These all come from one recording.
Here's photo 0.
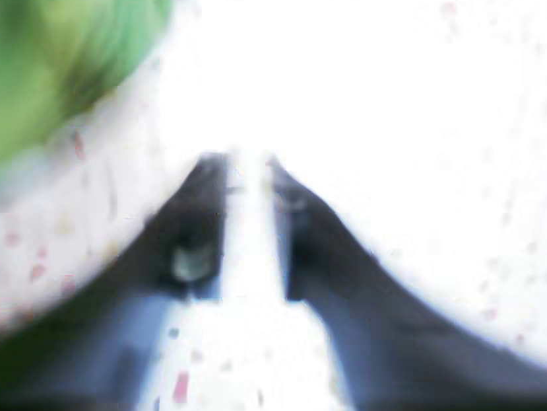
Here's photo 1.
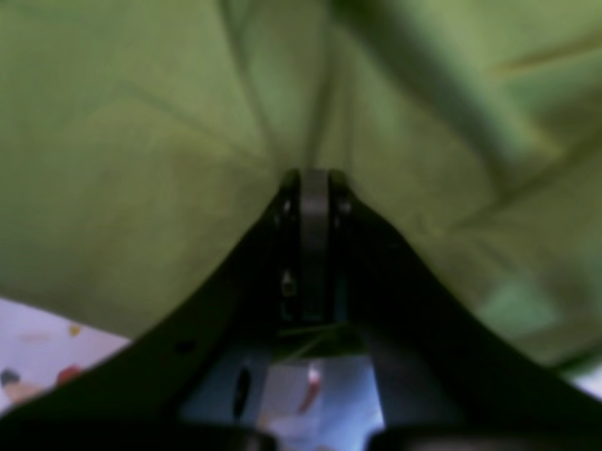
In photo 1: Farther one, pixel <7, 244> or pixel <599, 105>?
Pixel <7, 244>
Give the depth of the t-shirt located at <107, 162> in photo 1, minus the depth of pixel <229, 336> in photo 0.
-90 millimeters
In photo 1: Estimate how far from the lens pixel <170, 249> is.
Approximately 130 millimeters
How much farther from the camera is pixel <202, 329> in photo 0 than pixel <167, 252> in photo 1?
90 millimeters
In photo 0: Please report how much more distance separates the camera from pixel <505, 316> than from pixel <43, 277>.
Approximately 57 millimeters
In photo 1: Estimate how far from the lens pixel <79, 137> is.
Approximately 136 millimeters
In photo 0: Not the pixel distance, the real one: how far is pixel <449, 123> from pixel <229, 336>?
Approximately 200 millimeters
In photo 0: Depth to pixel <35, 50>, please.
Approximately 193 millimeters
